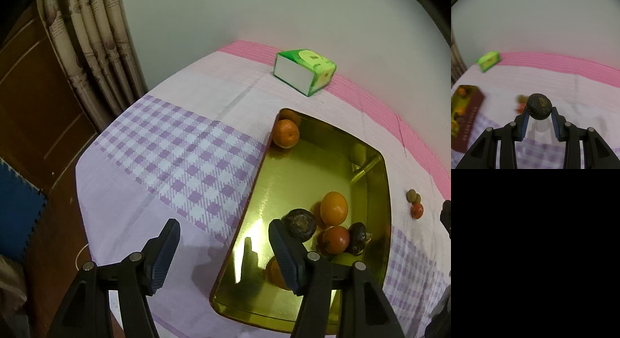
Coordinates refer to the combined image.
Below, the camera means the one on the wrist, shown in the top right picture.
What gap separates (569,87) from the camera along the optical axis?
0.235m

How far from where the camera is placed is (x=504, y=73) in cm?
32.4

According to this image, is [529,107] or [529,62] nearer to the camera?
[529,107]

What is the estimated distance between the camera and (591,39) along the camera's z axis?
26.4 centimetres

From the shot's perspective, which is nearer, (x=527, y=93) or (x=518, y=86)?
(x=527, y=93)

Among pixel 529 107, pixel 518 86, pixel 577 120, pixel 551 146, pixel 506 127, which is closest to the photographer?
pixel 506 127

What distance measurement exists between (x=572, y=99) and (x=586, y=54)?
27.9 centimetres

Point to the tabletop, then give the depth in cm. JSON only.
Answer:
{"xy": [578, 104], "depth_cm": 19.0}

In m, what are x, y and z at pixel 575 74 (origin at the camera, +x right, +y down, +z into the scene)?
(0.152, -0.040, 0.274)

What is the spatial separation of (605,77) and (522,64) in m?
0.384

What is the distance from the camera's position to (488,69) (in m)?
0.380

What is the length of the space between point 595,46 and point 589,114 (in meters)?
0.326

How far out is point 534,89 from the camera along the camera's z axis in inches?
9.61

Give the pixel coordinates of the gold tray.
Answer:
(455, 104)

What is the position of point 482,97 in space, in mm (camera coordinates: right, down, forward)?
(-187, 43, 234)

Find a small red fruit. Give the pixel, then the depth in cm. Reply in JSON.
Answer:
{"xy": [520, 108], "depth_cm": 17.6}

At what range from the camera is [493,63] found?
0.395 metres

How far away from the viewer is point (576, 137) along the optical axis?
5.2 cm

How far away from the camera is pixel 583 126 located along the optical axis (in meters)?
0.144

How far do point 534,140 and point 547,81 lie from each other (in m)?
0.183

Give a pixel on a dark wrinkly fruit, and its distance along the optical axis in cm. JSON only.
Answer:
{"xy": [538, 106], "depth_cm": 10.5}
